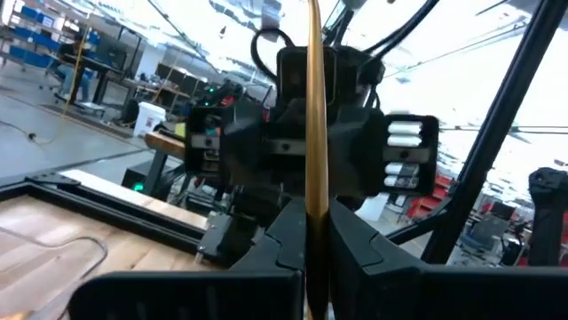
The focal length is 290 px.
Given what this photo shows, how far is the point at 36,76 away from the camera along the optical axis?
15.195 feet

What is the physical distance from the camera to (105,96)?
4742 mm

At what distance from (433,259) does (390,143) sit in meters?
0.444

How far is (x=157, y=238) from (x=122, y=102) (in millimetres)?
5112

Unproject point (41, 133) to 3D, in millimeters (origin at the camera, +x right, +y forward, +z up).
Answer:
(-2795, 3247, 325)

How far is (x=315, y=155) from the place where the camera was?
0.096 meters

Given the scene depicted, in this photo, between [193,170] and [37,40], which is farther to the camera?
[37,40]

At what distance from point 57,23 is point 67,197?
539.9 cm

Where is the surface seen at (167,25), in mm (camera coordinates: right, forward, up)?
(-1945, 4680, 2245)

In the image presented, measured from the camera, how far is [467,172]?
1.711ft

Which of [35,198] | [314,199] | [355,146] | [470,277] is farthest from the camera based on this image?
[35,198]

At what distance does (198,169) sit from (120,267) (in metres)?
0.280

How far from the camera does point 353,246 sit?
67 millimetres

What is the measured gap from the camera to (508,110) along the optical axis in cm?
50.4

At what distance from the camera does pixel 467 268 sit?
0.116 feet

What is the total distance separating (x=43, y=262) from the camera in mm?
351

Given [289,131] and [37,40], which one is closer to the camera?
[289,131]

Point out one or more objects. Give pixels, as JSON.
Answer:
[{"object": "thin gold utensil", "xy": [312, 107]}]
